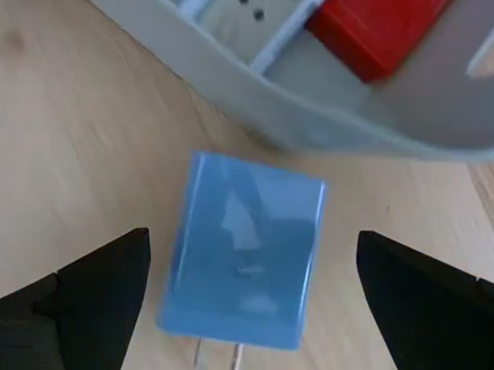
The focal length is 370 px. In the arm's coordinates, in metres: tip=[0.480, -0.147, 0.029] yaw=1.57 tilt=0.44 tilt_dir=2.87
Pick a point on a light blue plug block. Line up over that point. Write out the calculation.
Light blue plug block: at (242, 251)
Spot straight below the gripper: (248, 243)
Gap right in the picture: about -0.001 m
Gap up in the picture: about -0.003 m
Picture right, in the arm's axes = (cos(yaw), sin(yaw)) = (cos(1.57), sin(1.57)) = (0.001, 1.000)
Picture up, in the arm's axes = (-sin(yaw), cos(yaw)) = (-1.000, 0.001)
Move = gap right * picture right + gap up * picture up = -0.001 * (0.001, 1.000) + (-0.003) * (-1.000, 0.001) = (0.003, -0.001) m
New position = tip + move = (0.480, -0.147) + (0.003, -0.001) = (0.483, -0.148) m
Length of the move = sqrt(0.003^2 + (-0.001)^2) = 0.003 m
Lined up to begin with (within 0.02 m)? 0.003 < 0.02, so yes
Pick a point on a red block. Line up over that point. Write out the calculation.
Red block: at (385, 18)
Spot straight below the gripper: (248, 243)
Gap right in the picture: about 0.053 m
Gap up in the picture: about 0.079 m
Picture right, in the arm's axes = (cos(yaw), sin(yaw)) = (cos(1.57), sin(1.57)) = (0.001, 1.000)
Picture up, in the arm's axes = (-sin(yaw), cos(yaw)) = (-1.000, 0.001)
Move = gap right * picture right + gap up * picture up = 0.053 * (0.001, 1.000) + 0.079 * (-1.000, 0.001) = (-0.079, 0.053) m
New position = tip + move = (0.480, -0.147) + (-0.079, 0.053) = (0.401, -0.094) m
Length of the move = sqrt((-0.079)^2 + 0.053^2) = 0.095 m
Lined up to begin with (within 0.02 m)? 0.095 >= 0.02, so no
